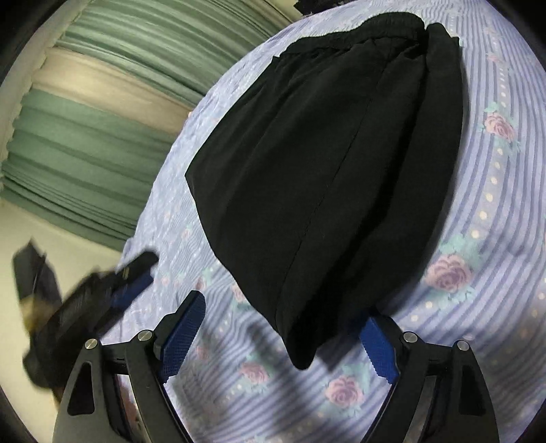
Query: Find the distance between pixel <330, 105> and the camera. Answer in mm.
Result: 110 mm.
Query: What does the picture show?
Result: A black gripper reaches toward a folded black garment lying on a striped, rose-patterned sheet.
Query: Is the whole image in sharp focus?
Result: No, the cloth is fairly clear, but part of the gripper at the left is blurry.
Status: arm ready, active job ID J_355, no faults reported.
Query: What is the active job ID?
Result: J_355
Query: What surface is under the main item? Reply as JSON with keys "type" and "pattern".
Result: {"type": "fabric sheet", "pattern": "stripes and pink roses"}
